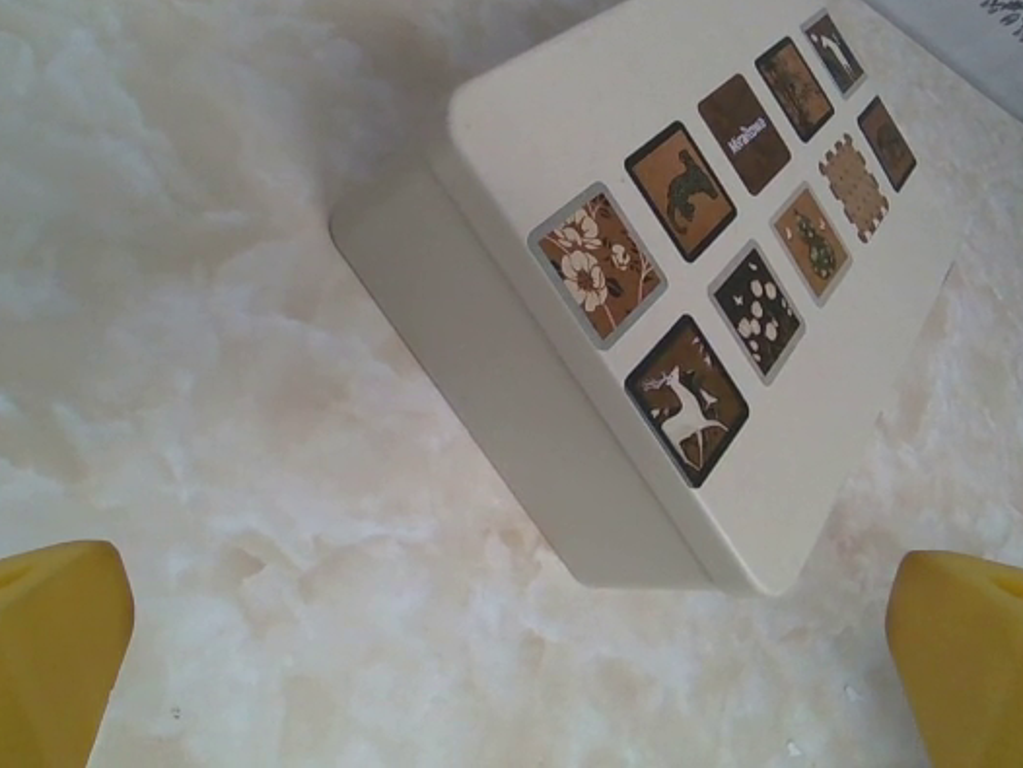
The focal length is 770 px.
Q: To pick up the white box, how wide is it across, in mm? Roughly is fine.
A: ~174 millimetres
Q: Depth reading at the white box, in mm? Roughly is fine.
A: ~239 millimetres
